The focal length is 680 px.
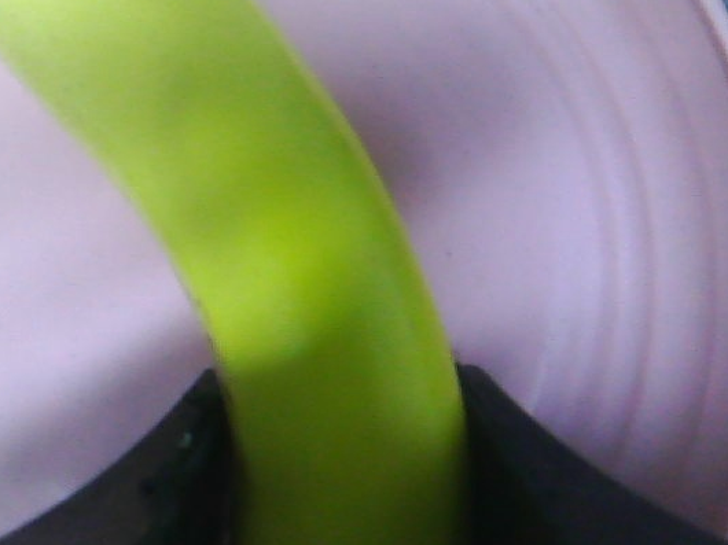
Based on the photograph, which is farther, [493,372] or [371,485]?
[493,372]

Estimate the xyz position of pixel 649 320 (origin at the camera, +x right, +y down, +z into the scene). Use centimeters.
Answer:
(5.5, 0.9, 13.4)

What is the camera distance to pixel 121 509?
0.070m

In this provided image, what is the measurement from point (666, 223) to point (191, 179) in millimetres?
90

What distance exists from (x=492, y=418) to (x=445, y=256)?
0.161 ft

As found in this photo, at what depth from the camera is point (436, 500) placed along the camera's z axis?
0.100 metres

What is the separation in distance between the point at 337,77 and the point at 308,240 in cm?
5.7

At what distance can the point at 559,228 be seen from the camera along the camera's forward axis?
13.8 centimetres

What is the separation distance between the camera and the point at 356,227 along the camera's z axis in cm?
9.8

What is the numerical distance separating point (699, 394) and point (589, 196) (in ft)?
0.138

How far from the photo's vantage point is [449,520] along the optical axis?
0.332 feet

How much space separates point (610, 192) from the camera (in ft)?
0.447

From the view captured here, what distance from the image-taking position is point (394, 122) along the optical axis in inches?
5.51

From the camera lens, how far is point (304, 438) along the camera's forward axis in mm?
98

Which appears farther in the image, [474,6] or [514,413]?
[474,6]

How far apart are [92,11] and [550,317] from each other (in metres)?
0.098

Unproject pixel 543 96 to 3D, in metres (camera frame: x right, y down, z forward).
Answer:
(0.037, -0.036, 0.140)

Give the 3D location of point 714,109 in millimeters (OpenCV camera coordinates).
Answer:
(65, -30, 128)

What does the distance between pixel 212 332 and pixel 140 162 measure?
28 millimetres

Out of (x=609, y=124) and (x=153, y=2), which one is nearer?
(x=153, y=2)

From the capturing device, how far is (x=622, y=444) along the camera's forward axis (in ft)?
0.424
